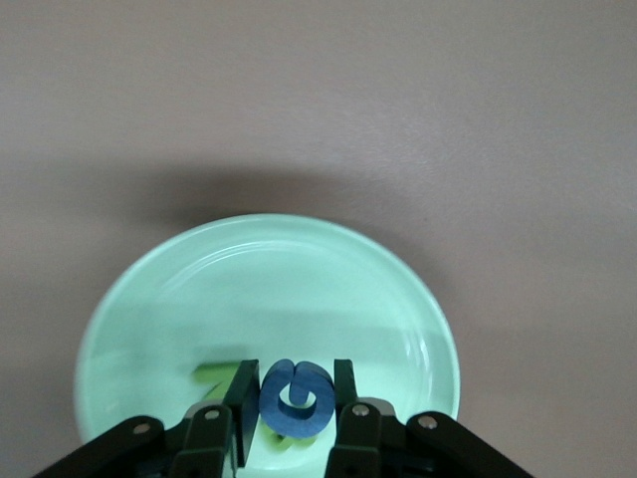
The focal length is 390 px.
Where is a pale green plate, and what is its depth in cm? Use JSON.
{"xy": [269, 288], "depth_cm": 21.0}
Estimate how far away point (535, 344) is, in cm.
22.4
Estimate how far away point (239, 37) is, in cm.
19.1
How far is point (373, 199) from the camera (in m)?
0.208
